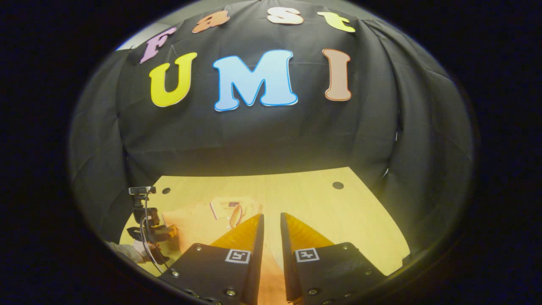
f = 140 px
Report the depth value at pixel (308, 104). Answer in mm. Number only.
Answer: 542
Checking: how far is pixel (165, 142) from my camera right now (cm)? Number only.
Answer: 58.5
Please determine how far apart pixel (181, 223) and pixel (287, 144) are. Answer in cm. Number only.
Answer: 60.1
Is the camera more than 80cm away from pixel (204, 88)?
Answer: no
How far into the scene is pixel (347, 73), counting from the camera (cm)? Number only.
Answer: 46.2
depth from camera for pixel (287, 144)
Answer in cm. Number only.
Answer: 62.4
